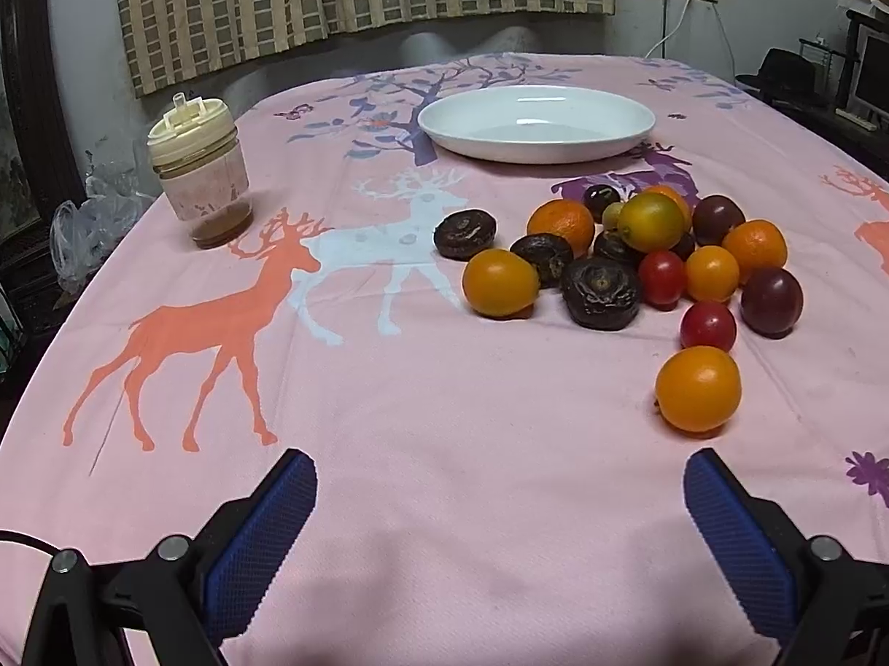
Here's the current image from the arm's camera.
[request] What's the actual width across the dark brown fruit at (599, 288)?
[reply] About 4.3 centimeters.
[request] The jar at (195, 147) vs the dark brown fruit at (599, 288), which is nearer the lens?
[reply] Closer: the dark brown fruit
